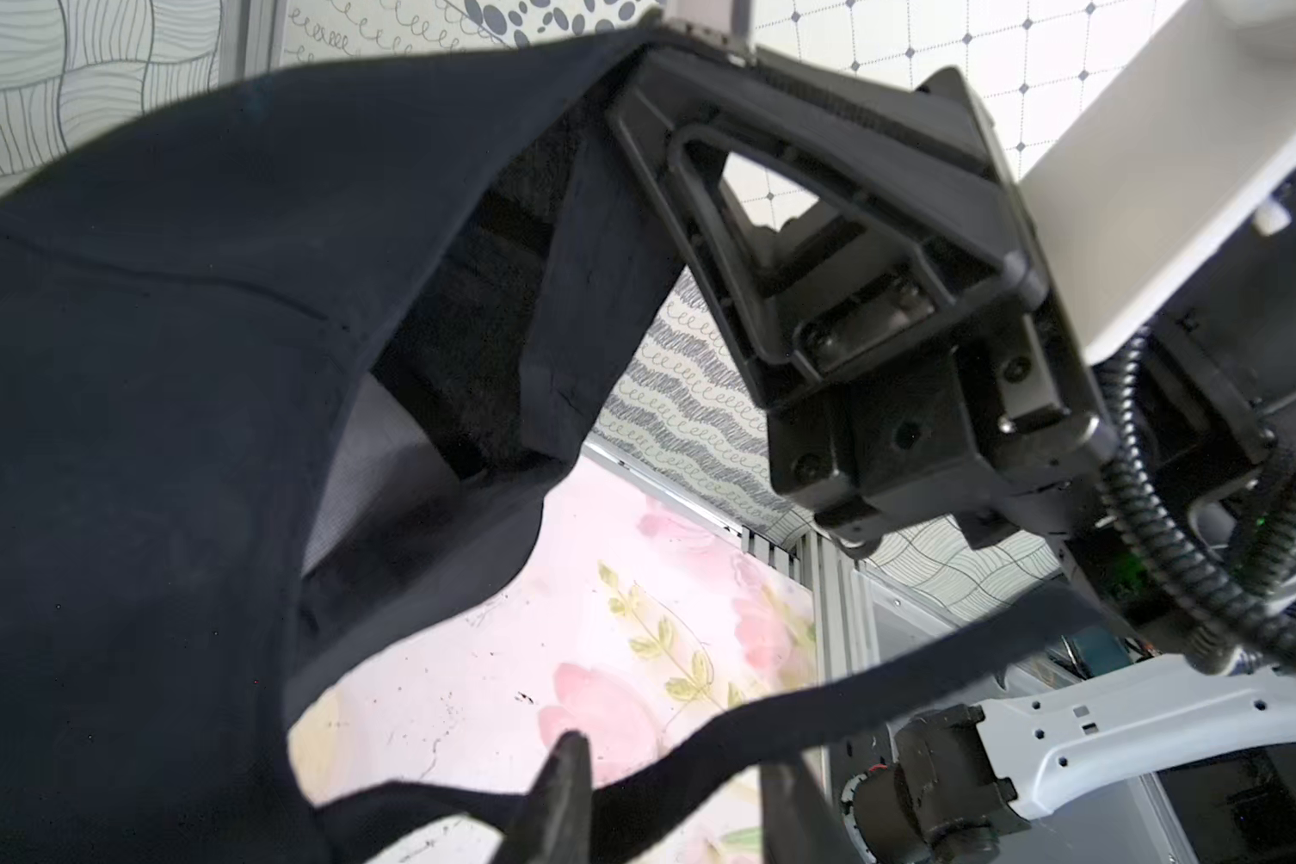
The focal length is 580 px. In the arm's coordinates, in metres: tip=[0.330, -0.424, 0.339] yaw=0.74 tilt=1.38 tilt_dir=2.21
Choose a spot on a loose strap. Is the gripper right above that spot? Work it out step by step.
Loose strap: pixel (842, 691)
Spot straight below the gripper: (675, 763)
Gap right in the image ≈ 0.015 m
Gap up in the image ≈ 0.004 m
Image right, in the arm's axes = (cos(yaw), sin(yaw)) = (cos(0.74), sin(0.74)) = (0.738, 0.674)
Image up, in the arm's axes = (-sin(yaw), cos(yaw)) = (-0.674, 0.738)
Move = gap right × image right + gap up × image up = 0.015 × (0.738, 0.674) + 0.004 × (-0.674, 0.738) = (0.008, 0.013) m
Goal = tip + move = (0.330, -0.424) + (0.008, 0.013) = (0.338, -0.411) m
Length of the move = √(0.008² + 0.013²) = 0.015 m
Lined up (within 0.02 m)? 0.015 < 0.02, so yes
